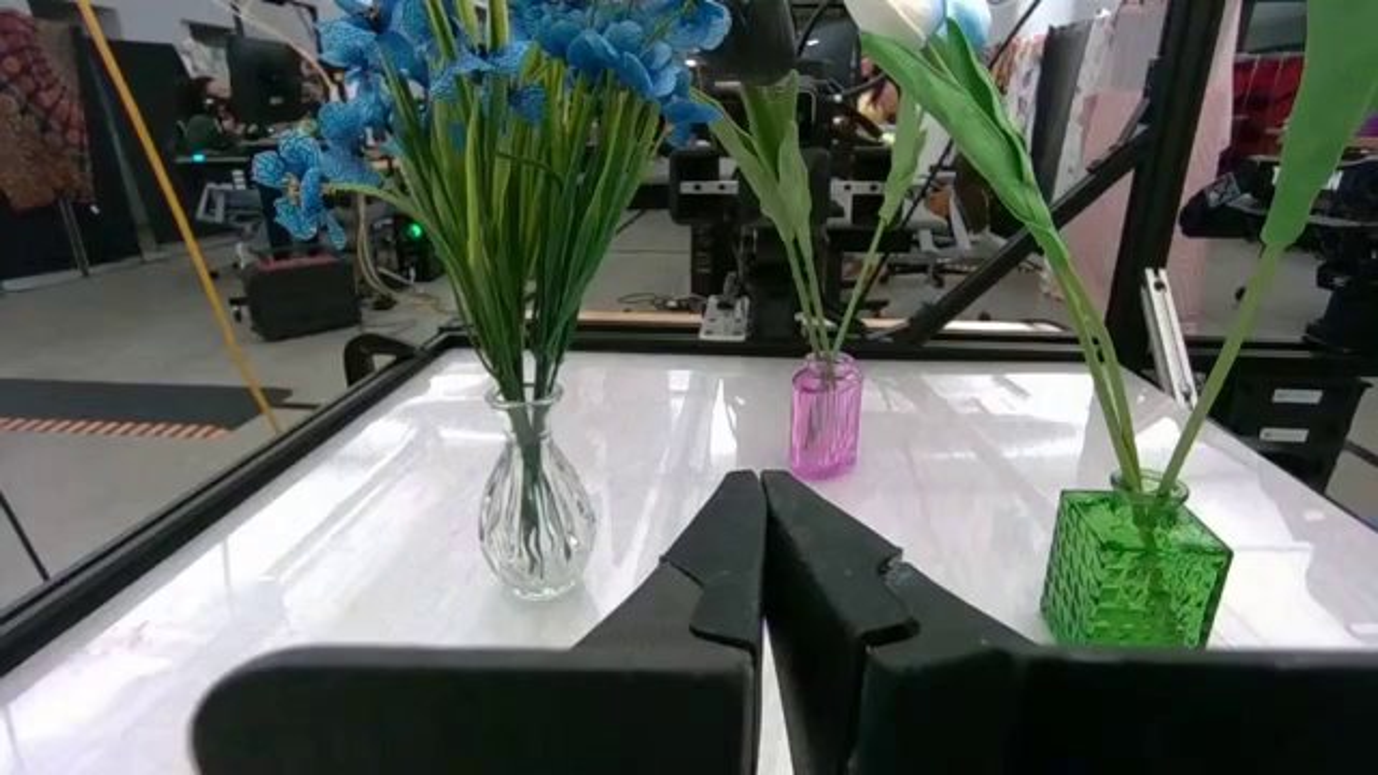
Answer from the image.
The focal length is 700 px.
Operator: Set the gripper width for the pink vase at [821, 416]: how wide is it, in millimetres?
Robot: 49 millimetres
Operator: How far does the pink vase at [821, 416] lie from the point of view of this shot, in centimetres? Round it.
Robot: 49 centimetres
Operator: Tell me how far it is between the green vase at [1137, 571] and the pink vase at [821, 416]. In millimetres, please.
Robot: 227 millimetres
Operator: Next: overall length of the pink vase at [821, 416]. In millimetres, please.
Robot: 86 millimetres
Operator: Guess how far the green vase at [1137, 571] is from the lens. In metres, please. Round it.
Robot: 0.30 metres
